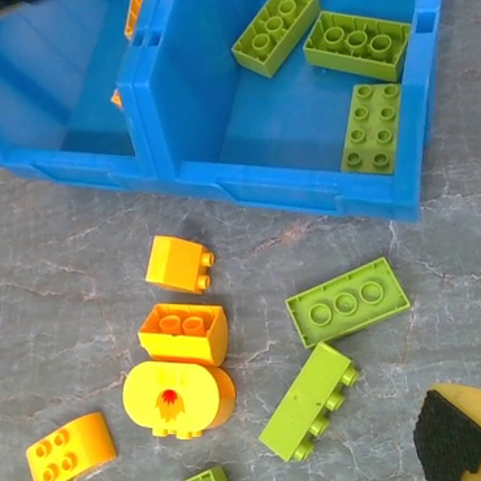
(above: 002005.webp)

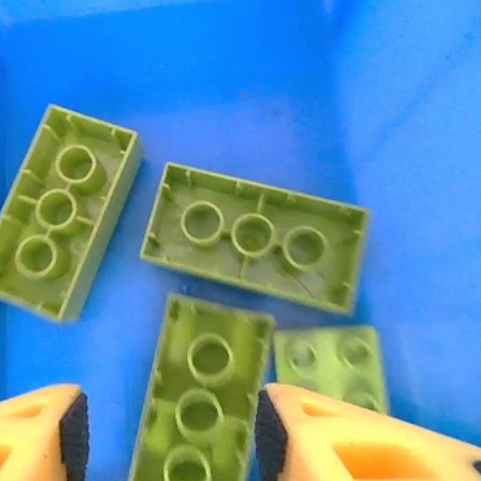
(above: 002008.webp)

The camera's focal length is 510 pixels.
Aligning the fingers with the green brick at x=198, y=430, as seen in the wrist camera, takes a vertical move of two inches down.
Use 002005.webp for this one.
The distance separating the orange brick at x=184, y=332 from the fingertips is nine inches.
